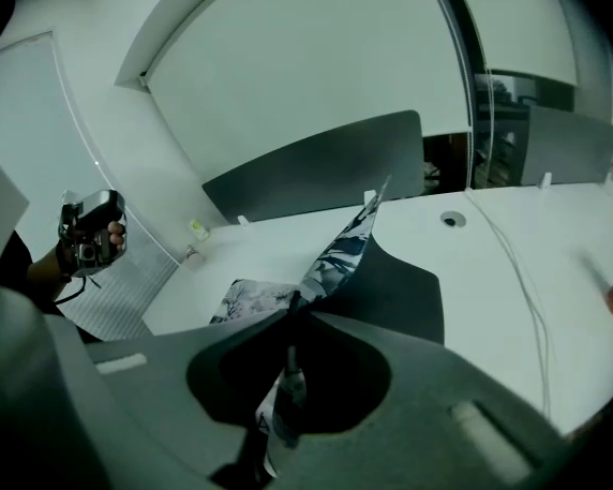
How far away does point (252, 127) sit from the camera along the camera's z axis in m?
0.523

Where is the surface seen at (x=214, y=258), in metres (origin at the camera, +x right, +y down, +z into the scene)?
(-0.368, 0.061, 0.597)

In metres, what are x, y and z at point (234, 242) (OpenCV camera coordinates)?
(-0.297, -0.006, 0.628)

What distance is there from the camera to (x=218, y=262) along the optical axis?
57.1 cm

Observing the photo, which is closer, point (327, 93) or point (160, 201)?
point (327, 93)

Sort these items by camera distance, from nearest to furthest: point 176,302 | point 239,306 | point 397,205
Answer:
point 239,306, point 397,205, point 176,302

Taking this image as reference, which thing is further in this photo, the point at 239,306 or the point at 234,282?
the point at 234,282

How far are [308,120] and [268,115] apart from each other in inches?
6.06

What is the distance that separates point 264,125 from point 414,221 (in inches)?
23.94

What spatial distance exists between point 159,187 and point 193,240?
1.112 feet

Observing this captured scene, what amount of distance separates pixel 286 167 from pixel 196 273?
1.762ft

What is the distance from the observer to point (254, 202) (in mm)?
584

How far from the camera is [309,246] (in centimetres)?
46.0

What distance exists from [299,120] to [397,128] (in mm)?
345

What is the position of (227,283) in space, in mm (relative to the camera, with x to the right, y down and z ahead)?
(-243, 124, 467)

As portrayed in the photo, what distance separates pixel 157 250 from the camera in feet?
1.966

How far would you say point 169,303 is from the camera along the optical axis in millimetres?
496

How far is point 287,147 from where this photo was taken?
39.9 cm

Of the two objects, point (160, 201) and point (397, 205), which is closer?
point (397, 205)

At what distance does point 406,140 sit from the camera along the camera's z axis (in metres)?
0.314

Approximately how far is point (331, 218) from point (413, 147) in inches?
12.00

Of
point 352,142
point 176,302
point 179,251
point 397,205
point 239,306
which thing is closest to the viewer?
point 352,142

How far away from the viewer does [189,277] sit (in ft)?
1.884
